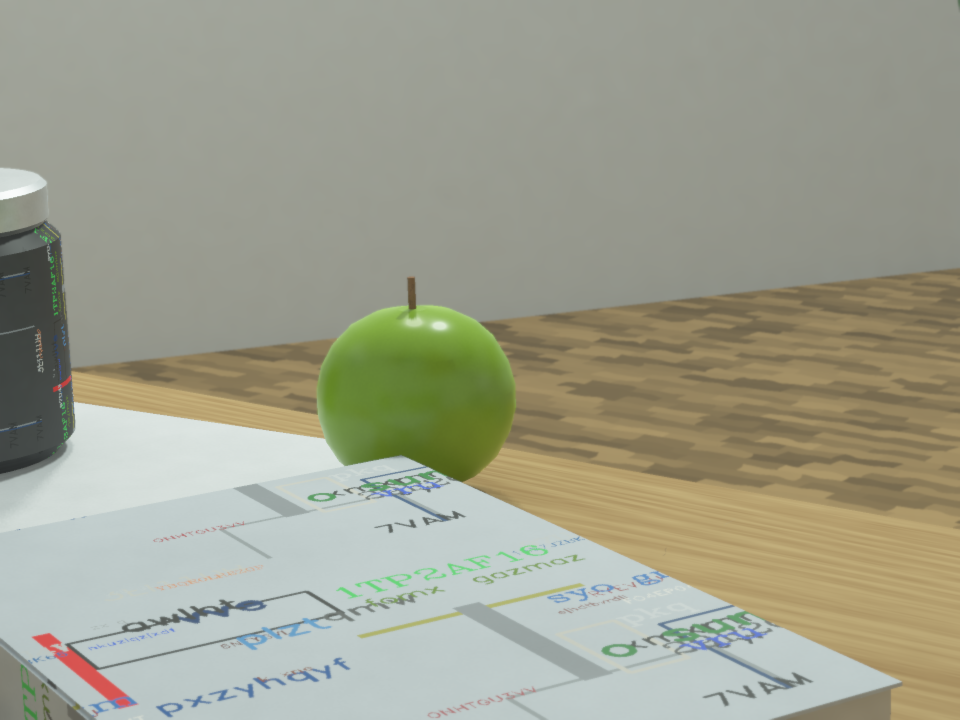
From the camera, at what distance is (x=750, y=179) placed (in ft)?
12.84

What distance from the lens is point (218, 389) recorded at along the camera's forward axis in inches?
134.17

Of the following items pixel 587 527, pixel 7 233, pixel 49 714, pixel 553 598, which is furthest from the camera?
pixel 7 233

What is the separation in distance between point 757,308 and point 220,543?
3.25 metres

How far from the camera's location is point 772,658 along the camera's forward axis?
519 millimetres

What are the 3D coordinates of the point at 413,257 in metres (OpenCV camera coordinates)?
(-0.109, -0.167, 3.733)

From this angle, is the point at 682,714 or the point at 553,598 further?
the point at 553,598

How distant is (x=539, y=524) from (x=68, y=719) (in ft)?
0.52

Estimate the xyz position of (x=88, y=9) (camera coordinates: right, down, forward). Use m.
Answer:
(-0.594, -0.532, 3.469)

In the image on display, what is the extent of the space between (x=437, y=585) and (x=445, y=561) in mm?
19

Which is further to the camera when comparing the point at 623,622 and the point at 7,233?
the point at 7,233

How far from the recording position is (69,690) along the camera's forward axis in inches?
20.27

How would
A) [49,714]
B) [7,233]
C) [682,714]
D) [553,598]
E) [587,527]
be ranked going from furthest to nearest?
[7,233] > [587,527] > [553,598] > [49,714] > [682,714]

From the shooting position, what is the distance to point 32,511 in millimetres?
729

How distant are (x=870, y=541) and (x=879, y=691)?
0.598 ft

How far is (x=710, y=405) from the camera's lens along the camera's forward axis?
3219mm

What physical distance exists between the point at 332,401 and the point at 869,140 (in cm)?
336.5

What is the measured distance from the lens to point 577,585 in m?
0.57

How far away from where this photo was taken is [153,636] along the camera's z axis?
1.795 feet

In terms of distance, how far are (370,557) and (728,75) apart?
10.933 ft

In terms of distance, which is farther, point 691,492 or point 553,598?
point 691,492

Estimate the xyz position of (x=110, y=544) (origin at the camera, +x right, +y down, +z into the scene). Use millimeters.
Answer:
(-100, 50, 618)

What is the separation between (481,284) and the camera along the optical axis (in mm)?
3784
